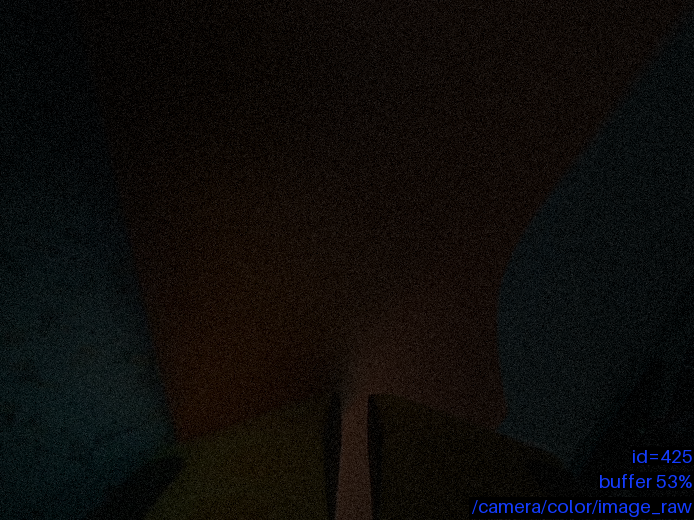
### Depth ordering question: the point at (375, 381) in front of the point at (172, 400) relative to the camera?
No

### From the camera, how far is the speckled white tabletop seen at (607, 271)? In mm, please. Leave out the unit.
217

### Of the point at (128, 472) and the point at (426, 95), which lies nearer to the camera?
point at (128, 472)

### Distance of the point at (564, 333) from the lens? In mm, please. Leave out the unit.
194

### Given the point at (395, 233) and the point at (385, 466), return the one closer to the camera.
point at (385, 466)

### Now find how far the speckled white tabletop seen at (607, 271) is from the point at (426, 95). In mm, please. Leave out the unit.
182

